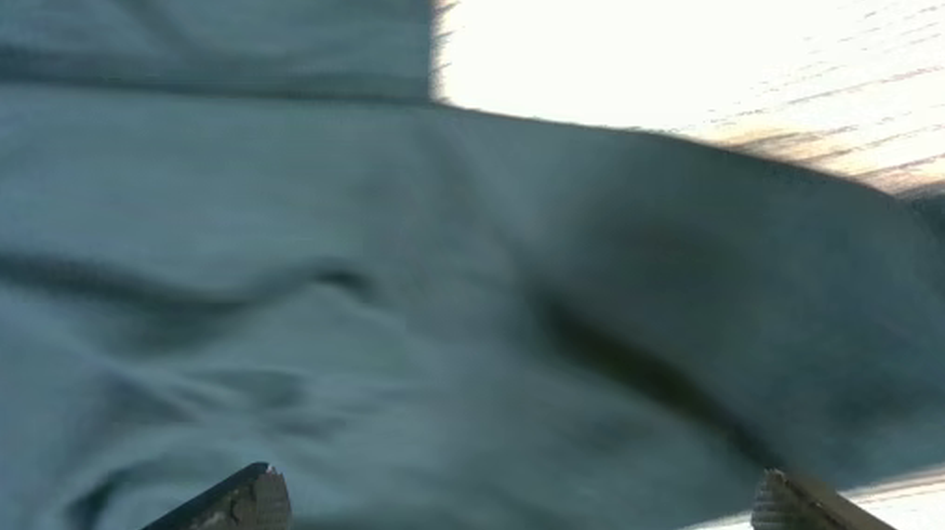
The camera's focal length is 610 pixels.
Q1. Project the fingertip-to-black garment at <521, 324> vector onto the approach axis: how long is it? No need to be exact.
A1. ~13 centimeters

